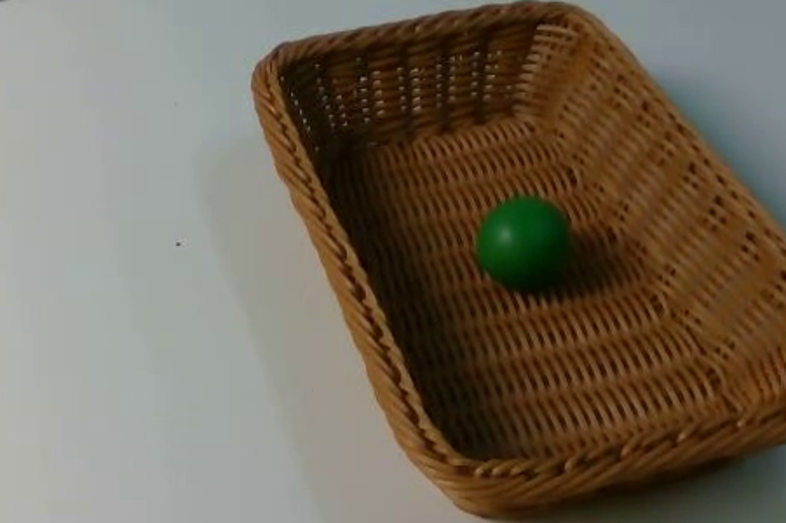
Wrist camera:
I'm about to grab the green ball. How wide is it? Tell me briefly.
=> 4.3 centimeters, roughly.
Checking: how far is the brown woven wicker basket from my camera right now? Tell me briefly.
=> Its depth is about 49.5 centimeters.
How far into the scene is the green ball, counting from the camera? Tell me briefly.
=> I'd say 50.2 centimeters.
